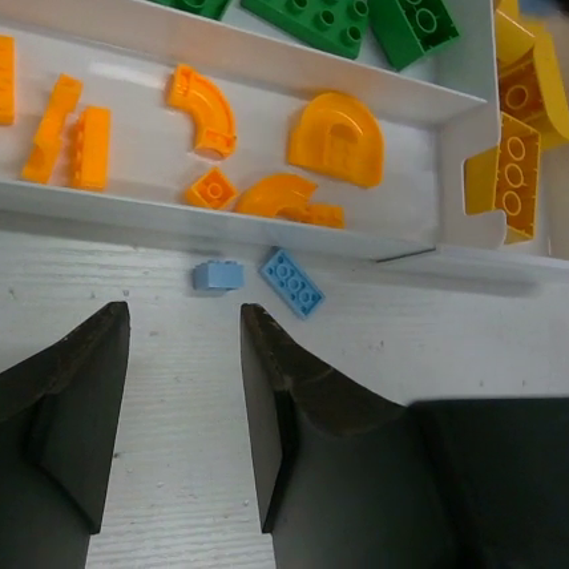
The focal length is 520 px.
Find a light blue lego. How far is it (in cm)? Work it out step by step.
Pixel: (283, 275)
Edges: (270, 259), (314, 309)
Span in pixels = √((314 - 270)² + (309 - 259)²) = 67 px
Real span ≈ 3.1 cm
Distance = focal length · real span / span in pixels = 520 · 3.1 / 67 = 24.1 cm
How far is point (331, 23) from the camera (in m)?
0.251
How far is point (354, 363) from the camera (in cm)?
24.7
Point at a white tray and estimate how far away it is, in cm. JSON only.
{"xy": [121, 43], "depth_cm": 21.9}
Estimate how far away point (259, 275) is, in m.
0.235
